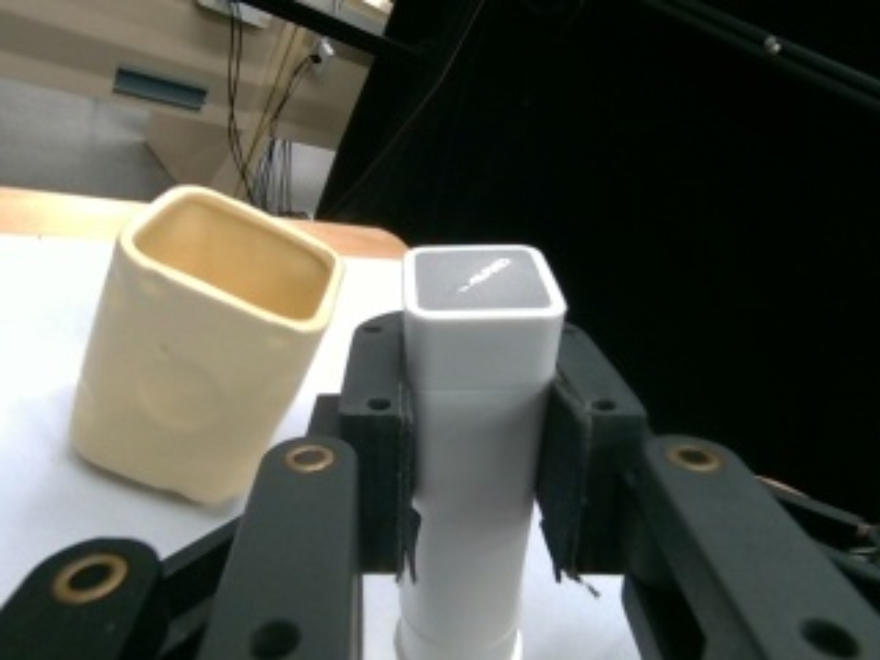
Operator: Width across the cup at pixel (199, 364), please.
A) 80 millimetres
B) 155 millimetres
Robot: A) 80 millimetres
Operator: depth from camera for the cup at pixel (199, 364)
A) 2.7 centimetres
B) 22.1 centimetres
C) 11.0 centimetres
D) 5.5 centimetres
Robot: B) 22.1 centimetres
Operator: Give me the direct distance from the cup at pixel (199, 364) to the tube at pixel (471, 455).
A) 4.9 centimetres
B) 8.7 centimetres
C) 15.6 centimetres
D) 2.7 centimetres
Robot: C) 15.6 centimetres
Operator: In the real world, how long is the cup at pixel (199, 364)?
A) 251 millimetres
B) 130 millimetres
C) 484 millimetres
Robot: B) 130 millimetres
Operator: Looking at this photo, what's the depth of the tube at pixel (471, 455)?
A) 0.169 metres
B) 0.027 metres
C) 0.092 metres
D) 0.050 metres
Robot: C) 0.092 metres
